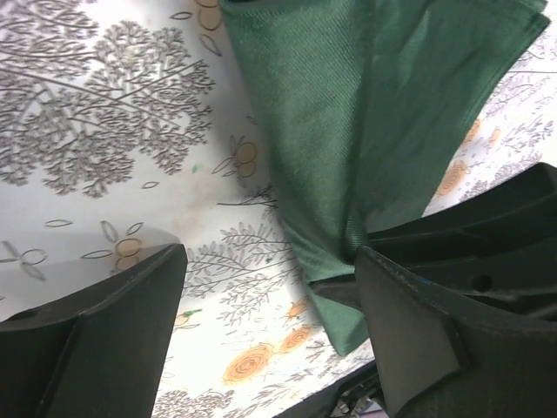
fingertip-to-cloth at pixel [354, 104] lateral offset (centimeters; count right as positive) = +2.8
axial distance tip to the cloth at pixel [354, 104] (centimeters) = 1.6
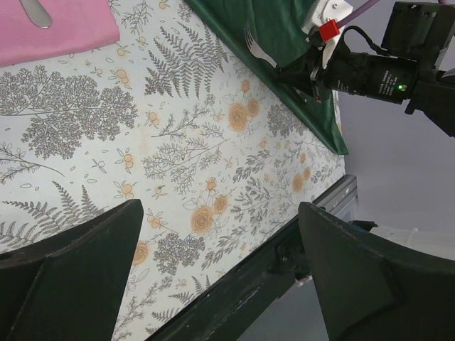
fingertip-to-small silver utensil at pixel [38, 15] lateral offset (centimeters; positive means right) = -17.0
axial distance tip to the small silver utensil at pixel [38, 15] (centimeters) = 19.2
